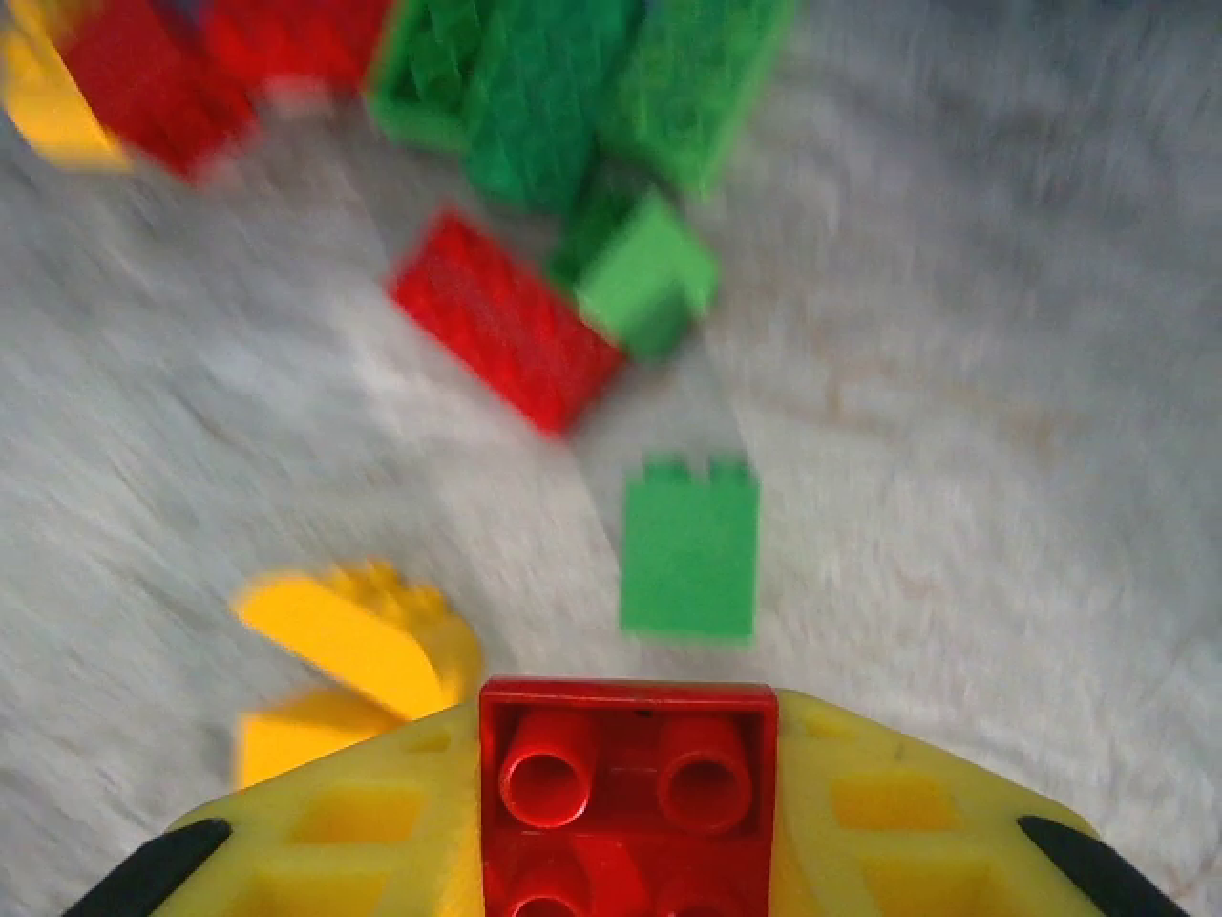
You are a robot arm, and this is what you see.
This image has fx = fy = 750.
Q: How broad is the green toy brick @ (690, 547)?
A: Best guess: 0.030 metres.
